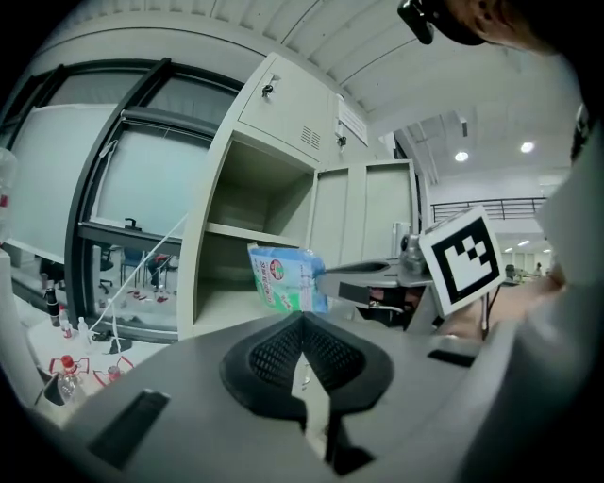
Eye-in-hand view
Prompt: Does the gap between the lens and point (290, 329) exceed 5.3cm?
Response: yes

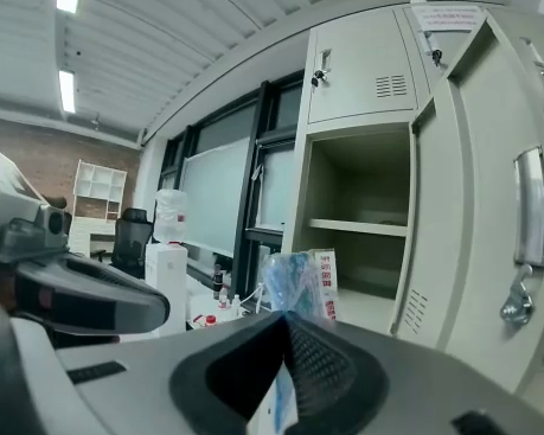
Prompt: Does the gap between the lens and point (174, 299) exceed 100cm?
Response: yes

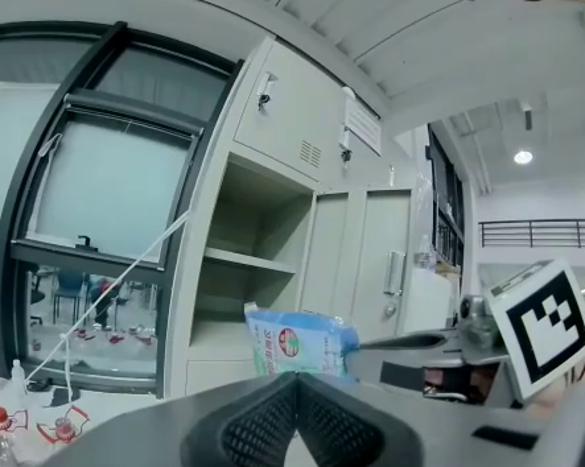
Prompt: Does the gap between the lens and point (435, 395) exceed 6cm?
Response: yes

